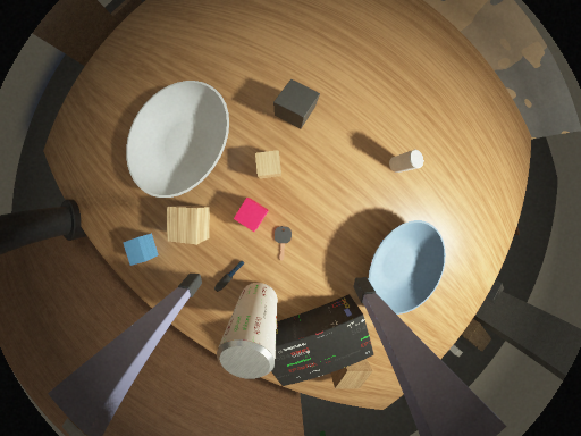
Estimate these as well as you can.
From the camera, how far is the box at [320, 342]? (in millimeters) 217 millimeters
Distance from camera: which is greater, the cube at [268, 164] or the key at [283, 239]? The key
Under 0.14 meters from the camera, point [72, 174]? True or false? False
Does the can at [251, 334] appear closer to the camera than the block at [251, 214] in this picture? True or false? True
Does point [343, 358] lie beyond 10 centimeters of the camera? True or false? True
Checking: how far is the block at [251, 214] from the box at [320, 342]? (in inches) 7.3 inches
